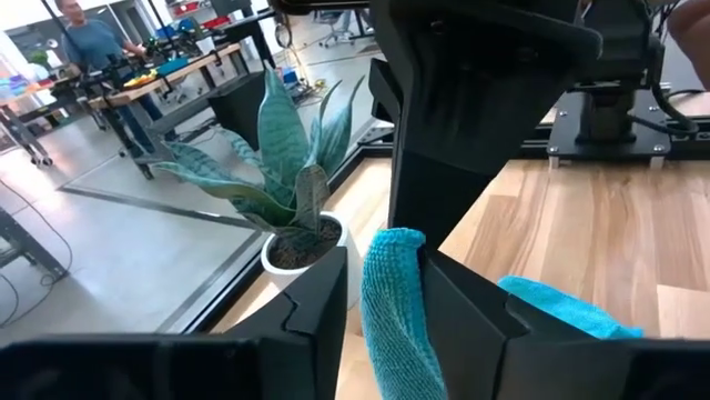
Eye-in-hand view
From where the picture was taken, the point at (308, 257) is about 0.38m away.
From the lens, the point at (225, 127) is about 3.17m away.
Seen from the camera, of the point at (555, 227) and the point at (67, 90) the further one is the point at (67, 90).
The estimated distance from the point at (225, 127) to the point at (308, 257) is 3.10m.
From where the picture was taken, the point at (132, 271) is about 2.17m away.
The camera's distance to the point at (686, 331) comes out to 0.27m.
